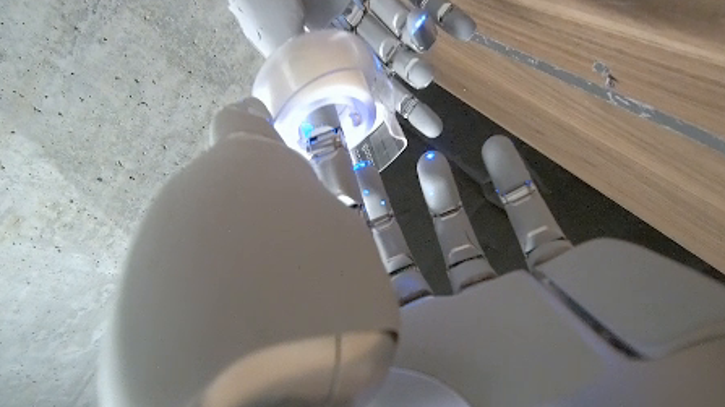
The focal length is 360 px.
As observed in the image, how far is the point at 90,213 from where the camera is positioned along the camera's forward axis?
29.81 inches

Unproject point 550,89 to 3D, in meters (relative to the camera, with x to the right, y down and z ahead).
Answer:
(0.182, -0.100, 0.350)

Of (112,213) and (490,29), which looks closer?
(490,29)

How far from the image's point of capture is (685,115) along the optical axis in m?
0.227

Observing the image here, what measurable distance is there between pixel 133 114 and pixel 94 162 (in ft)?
0.392

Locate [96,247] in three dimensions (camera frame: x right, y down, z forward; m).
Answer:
(-0.587, 0.090, 0.801)

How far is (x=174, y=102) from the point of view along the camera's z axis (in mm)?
726

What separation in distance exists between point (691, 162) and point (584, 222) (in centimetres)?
28.3

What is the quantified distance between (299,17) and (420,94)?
0.634 meters

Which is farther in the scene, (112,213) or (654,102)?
(112,213)

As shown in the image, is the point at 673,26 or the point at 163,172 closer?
the point at 673,26

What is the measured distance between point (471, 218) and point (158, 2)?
25.39 inches

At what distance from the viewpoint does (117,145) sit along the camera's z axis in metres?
0.716

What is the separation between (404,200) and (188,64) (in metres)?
0.488

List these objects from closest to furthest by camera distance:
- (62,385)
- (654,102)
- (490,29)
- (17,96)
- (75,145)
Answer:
1. (654,102)
2. (490,29)
3. (17,96)
4. (75,145)
5. (62,385)

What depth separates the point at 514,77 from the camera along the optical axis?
395 millimetres

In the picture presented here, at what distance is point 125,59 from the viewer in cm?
65.1

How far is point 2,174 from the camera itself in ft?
2.137

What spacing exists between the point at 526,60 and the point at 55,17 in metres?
0.691

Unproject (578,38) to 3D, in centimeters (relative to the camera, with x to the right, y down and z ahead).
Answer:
(14.7, -10.3, 24.8)

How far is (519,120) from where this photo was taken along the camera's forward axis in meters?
0.514

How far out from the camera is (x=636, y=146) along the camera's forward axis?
0.309 metres

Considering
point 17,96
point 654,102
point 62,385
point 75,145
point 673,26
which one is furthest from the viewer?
point 62,385
